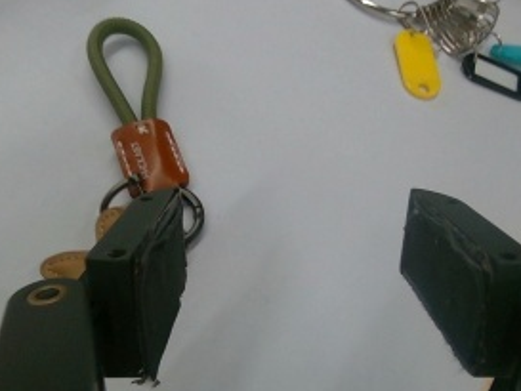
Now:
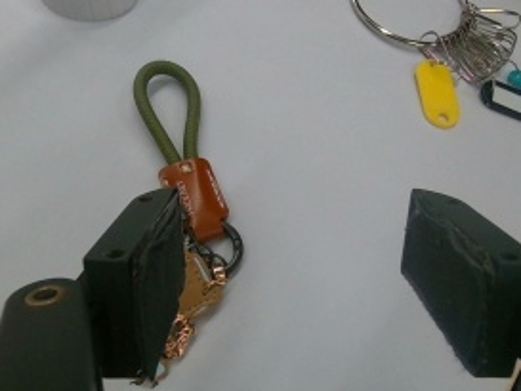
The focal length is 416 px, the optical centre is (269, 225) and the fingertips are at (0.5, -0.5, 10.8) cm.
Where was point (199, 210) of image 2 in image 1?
[156, 174]
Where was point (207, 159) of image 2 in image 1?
[166, 121]
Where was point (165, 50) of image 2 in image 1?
[125, 10]
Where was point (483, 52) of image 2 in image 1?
[465, 24]
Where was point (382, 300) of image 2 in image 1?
[375, 293]
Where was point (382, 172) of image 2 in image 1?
[360, 146]
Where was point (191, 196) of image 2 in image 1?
[148, 159]
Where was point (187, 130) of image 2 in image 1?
[146, 91]
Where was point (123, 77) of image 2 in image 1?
[77, 35]
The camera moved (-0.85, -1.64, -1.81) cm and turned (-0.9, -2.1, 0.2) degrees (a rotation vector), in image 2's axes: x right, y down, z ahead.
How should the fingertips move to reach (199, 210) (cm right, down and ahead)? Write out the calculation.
Match in image 1: (156, 174)
Lens distortion: small
With the camera's turn undone = (156, 174) rotated by (0.9, 2.1, -0.2) degrees = (172, 168)
Disparity in y = 168 − 210 = -42 px
Pixels from centre = 168 − 225 = -57 px
Depth = (focal length × move down − pixels from centre × move ahead) ÷ disparity = (416 × (-1.64) − (-57) × (-1.81)) ÷ (-42) = (-682.24 − 103.17) ÷ (-42) = -785.41 ÷ (-42) = 18.7 cm
Right of the camera = (x − centre x) × depth ÷ focal length = (199 − 269) × 18.7 ÷ 416 = -3.1 cm
Down from the camera = (y − centre y) × depth ÷ focal length = (210 − 225) × 18.7 ÷ 416 = -0.7 cm
Offset = (right, down, depth) − fingertips = (-3.1, -0.7, 18.7) − (0.5, -0.5, 10.8) = (-3.6, -0.2, 7.9) cm
Between the fingers? no
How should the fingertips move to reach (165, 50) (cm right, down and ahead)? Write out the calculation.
Match in image 1: (125, 10)
Lens distortion: small
With the camera's turn undone = (125, 10) rotated by (0.9, 2.1, -0.2) degrees = (140, 5)
Disparity in y = 5 − 50 = -45 px
Pixels from centre = 5 − 225 = -220 px
Depth = (focal length × move down − pixels from centre × move ahead) ÷ disparity = (416 × (-1.64) − (-220) × (-1.81)) ÷ (-45) = (-682.24 − 398.2) ÷ (-45) = -1080.44 ÷ (-45) = 24.0 cm
Right of the camera = (x − centre x) × depth ÷ focal length = (165 − 269) × 24.0 ÷ 416 = -6.0 cm
Down from the camera = (y − centre y) × depth ÷ focal length = (50 − 225) × 24.0 ÷ 416 = -10.1 cm
Offset = (right, down, depth) − fingertips = (-6.0, -10.1, 24.0) − (0.5, -0.5, 10.8) = (-6.5, -9.6, 13.2) cm
Between the fingers? no
